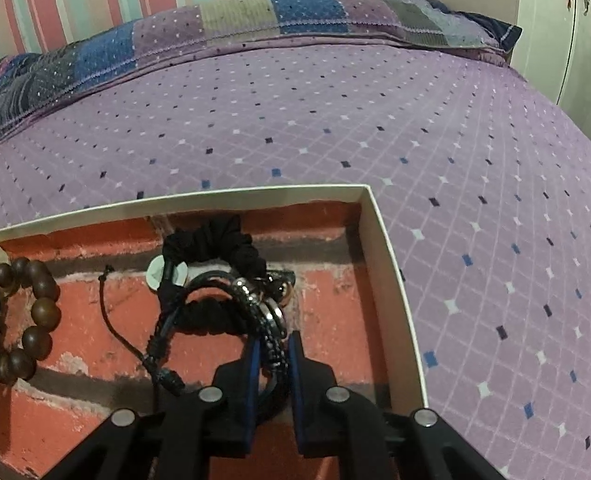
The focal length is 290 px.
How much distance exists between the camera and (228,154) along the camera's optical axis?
0.236 meters

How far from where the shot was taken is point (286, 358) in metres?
0.107

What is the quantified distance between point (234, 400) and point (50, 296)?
0.157 m

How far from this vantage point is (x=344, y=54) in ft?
1.631

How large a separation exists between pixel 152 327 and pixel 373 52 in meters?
0.648

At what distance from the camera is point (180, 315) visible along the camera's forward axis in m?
0.128

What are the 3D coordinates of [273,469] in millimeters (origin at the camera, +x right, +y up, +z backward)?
(-7, -96, -92)

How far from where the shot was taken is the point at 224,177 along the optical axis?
21.3cm

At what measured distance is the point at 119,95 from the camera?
0.425 metres

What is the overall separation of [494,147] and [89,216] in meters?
0.393

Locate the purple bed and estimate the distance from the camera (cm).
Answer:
(459, 168), 22.7 cm

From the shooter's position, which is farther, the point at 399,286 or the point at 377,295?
the point at 377,295

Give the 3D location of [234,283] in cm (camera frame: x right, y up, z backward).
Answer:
(-2.7, -1.9, -12.4)

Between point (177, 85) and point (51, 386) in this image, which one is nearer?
point (51, 386)

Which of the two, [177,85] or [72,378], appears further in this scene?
[177,85]

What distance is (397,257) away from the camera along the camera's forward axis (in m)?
0.165

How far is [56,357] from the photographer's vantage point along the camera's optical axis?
0.117 m

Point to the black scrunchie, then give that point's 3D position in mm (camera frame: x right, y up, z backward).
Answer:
[216,238], at (-43, 1, -151)

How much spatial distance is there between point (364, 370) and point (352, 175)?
14.3cm
